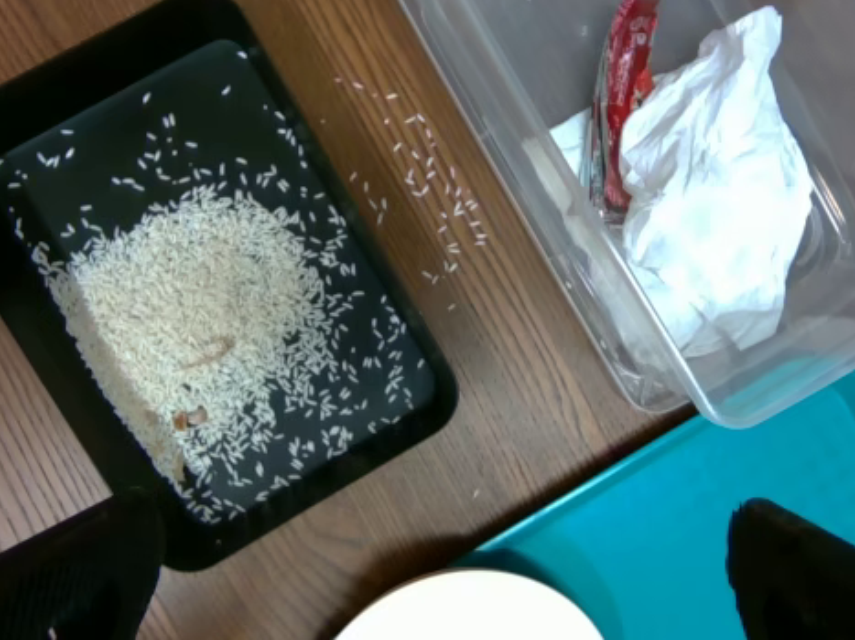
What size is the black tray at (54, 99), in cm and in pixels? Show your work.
Real size ~ 28.8 cm
Opposite edges: (56, 58), (319, 500)
Size in pixels = sqrt((319 - 56)**2 + (500 - 58)**2) = 514 px
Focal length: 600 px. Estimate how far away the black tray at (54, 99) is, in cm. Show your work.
Depth = focal length * real size / size in pixels = 600 * 28.8 / 514 = 33.6 cm
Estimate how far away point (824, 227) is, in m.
0.380
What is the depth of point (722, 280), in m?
0.341
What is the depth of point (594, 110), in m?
0.355
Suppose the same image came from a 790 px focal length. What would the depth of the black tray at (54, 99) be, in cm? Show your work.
Depth = focal length * real size / size in pixels = 790 * 28.8 / 514 = 44.3 cm
